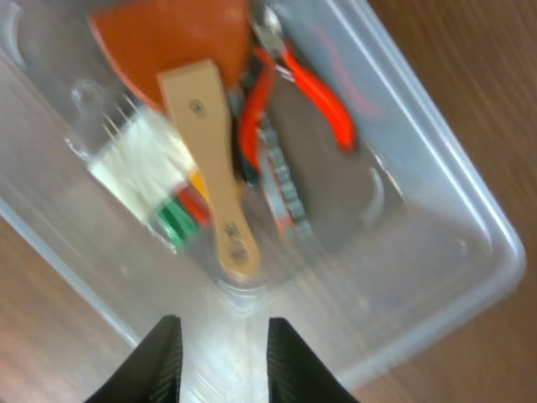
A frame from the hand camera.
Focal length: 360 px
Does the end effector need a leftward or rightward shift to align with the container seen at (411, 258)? right
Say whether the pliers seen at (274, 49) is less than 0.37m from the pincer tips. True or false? true
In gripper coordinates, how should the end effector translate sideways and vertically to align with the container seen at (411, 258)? right by 0.145m, down by 0.084m
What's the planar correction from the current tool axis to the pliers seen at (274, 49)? right by 0.034m, up by 0.062m
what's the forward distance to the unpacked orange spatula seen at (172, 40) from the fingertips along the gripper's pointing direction about 0.169m
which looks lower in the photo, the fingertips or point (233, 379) point (233, 379)
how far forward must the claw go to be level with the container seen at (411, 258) about 0.163m
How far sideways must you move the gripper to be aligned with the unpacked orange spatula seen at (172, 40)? left by 0.030m
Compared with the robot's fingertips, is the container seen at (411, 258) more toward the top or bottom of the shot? top
